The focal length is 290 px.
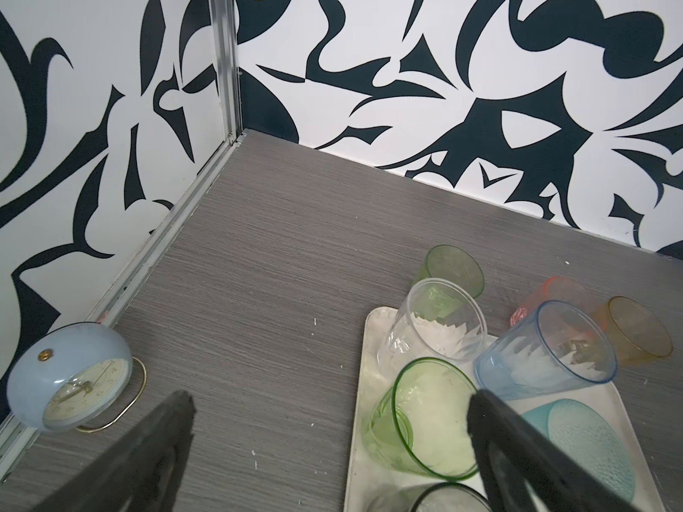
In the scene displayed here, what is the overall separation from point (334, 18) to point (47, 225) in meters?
0.494

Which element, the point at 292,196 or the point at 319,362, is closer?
the point at 319,362

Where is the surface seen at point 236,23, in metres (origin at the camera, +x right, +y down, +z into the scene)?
(-0.189, -0.390, 0.488)

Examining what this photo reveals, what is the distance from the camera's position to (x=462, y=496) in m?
0.210

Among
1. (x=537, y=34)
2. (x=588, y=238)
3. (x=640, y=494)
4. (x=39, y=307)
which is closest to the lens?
(x=39, y=307)

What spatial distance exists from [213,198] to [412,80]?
1.334 ft

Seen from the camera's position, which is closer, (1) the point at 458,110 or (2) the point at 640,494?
(2) the point at 640,494

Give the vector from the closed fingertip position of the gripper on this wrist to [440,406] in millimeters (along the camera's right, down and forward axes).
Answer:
(101, 89, 191)

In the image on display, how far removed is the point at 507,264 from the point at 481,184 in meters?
0.178

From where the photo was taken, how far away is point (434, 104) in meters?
0.536

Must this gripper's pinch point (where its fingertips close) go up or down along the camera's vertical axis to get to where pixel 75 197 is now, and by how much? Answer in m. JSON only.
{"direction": "up", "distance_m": 0.112}

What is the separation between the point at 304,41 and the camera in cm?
49.5

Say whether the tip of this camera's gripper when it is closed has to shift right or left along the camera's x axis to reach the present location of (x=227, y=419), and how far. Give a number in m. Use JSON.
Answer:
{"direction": "left", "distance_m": 0.122}

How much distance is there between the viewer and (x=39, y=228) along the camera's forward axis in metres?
0.286

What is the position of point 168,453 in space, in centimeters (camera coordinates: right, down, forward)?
(-5.1, 5.4, 8.2)

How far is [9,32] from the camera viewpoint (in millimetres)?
221

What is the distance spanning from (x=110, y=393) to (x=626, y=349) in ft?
2.019

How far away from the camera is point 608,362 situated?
0.993 feet

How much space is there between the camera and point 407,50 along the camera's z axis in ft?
1.591

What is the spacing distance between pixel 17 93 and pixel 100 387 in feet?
0.869

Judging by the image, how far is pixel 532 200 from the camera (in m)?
0.639

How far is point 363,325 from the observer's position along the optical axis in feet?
1.368

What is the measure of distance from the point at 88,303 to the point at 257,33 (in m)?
0.493

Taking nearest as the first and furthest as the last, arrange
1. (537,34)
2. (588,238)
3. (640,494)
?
(640,494), (537,34), (588,238)

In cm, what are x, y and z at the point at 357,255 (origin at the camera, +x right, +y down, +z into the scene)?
(2.6, -0.2, 48.6)

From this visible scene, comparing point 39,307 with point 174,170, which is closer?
point 39,307

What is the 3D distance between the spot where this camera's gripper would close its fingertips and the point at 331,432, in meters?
0.277
